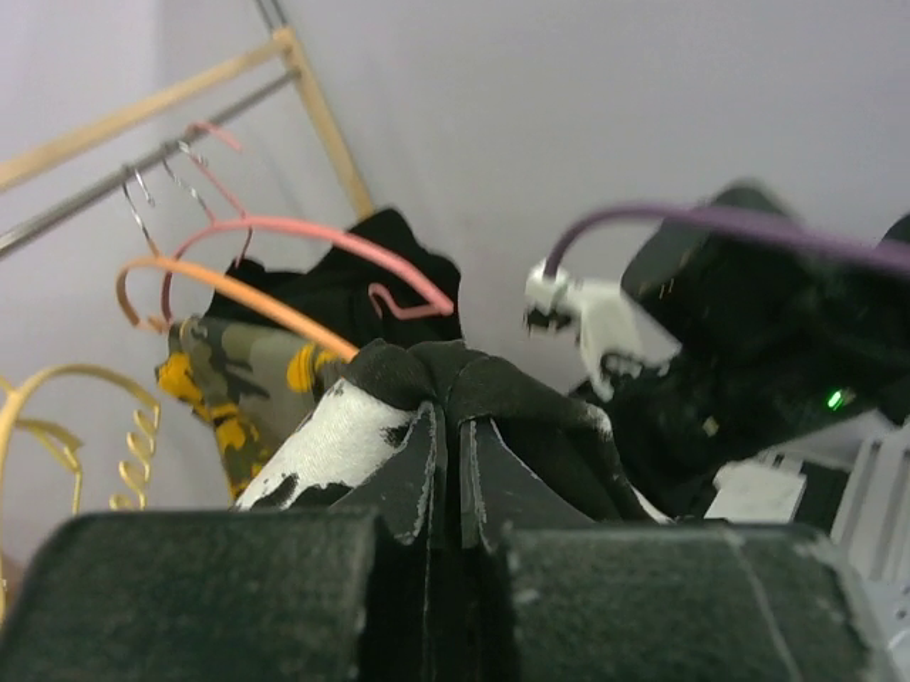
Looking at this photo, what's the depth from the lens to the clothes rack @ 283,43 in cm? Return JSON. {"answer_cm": 61.4}
